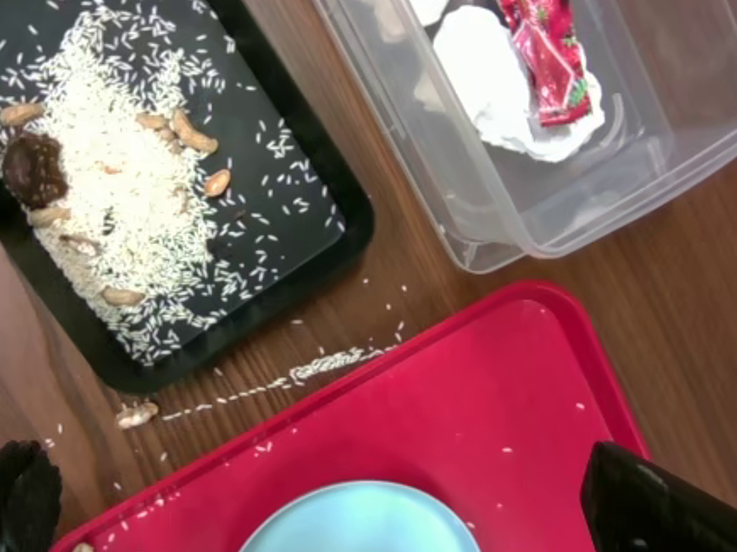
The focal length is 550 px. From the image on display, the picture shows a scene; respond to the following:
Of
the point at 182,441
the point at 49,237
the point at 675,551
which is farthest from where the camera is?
the point at 182,441

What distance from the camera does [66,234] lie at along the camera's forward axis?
0.320 meters

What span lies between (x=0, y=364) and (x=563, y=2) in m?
0.431

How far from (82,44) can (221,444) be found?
0.266 m

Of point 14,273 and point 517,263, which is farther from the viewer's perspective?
point 517,263

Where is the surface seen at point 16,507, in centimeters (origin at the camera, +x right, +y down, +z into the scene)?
(-5.4, 3.5, 7.9)

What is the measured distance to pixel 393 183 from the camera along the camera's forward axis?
1.232 ft

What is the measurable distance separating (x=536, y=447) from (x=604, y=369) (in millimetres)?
74

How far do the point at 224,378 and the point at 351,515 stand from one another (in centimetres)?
12.7

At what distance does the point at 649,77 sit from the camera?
1.322ft

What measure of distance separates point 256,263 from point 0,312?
16.0 centimetres

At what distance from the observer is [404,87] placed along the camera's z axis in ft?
1.179

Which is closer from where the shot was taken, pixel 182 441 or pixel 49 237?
pixel 49 237

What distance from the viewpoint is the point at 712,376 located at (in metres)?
0.448

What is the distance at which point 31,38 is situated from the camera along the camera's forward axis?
312 millimetres

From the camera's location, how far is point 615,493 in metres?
0.089

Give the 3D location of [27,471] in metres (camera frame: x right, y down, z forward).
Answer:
(-0.054, 0.031, 0.082)

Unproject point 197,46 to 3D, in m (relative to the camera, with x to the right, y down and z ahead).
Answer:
(-0.108, -0.144, 0.336)

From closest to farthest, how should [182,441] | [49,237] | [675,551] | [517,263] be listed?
1. [675,551]
2. [49,237]
3. [182,441]
4. [517,263]

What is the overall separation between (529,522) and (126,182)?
366 mm

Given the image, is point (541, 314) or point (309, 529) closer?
point (309, 529)

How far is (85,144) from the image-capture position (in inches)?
12.65

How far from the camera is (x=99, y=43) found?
322 millimetres
